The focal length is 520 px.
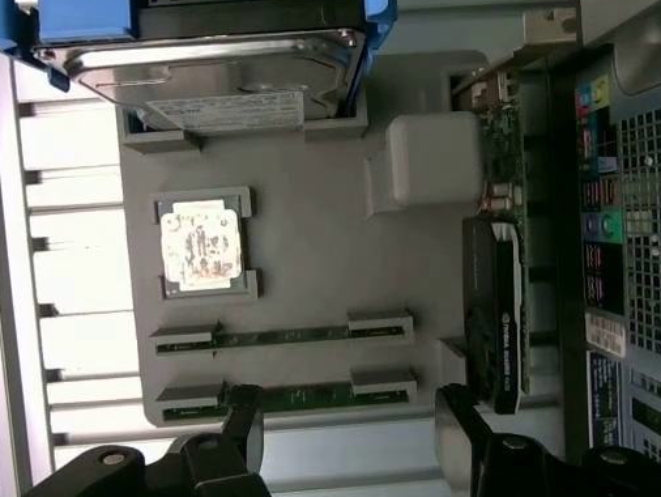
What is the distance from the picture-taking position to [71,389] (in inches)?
12.11

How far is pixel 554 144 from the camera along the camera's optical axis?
0.297m

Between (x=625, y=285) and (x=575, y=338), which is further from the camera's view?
(x=575, y=338)

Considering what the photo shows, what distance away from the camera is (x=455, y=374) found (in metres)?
0.283

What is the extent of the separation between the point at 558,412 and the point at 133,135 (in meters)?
0.292

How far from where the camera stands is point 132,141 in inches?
10.06

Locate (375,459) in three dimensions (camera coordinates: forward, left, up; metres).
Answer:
(0.315, -0.027, -0.129)

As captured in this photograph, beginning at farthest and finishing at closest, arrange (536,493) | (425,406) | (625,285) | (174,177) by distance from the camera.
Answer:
1. (425,406)
2. (174,177)
3. (625,285)
4. (536,493)

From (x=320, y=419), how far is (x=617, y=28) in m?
0.256

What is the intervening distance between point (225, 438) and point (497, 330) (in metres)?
0.159

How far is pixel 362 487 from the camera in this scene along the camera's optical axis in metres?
0.316

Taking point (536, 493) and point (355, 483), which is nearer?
point (536, 493)

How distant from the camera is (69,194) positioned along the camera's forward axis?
30.0 cm

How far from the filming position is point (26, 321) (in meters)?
0.304

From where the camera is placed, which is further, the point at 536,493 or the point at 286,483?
the point at 286,483

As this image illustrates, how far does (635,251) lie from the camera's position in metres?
0.247

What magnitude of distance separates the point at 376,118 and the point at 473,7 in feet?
0.292

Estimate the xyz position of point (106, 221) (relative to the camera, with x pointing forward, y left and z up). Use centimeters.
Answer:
(30.2, 13.3, 1.6)

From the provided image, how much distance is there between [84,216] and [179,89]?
0.153 metres

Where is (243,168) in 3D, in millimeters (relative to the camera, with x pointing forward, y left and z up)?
(294, 50, 46)

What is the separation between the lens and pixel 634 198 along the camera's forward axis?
0.245 metres

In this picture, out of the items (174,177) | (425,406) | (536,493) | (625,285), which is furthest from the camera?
(425,406)

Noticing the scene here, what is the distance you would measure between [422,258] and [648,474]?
0.693 feet
